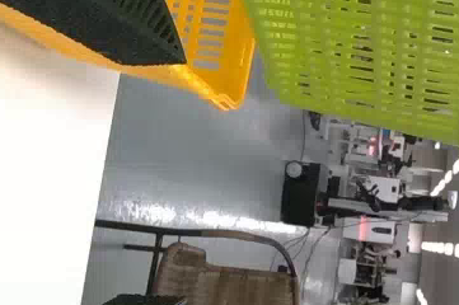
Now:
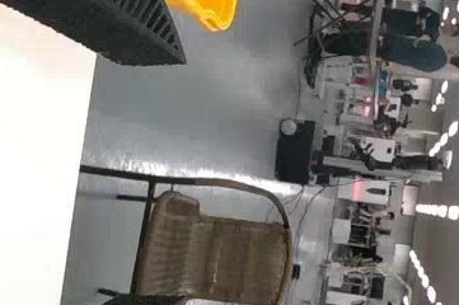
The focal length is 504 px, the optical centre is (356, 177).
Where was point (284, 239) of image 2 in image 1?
[290, 288]
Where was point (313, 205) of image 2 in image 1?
[319, 246]
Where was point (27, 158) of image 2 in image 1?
[41, 234]
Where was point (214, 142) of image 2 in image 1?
[220, 188]
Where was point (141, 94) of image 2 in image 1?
[149, 144]
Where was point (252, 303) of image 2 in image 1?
out of view
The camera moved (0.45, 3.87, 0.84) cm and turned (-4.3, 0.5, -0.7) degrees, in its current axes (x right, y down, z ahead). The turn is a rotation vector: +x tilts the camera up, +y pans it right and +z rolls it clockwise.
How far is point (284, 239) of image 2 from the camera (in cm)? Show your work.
In image 1: (290, 288)
Lens distortion: small
Without the rotation = (290, 288) rotated by (4.3, -0.5, 0.7) degrees = (285, 248)
Parallax in y = 248 - 239 = 9 px, too small to triangulate
Estimated depth ≈ 194.0 cm
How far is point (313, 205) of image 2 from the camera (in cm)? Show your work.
In image 1: (319, 246)
Lens distortion: small
Without the rotation = (319, 246) rotated by (4.3, -0.5, 0.7) degrees = (314, 207)
Parallax in y = 207 - 205 = 2 px, too small to triangulate
Estimated depth ≈ 718.5 cm
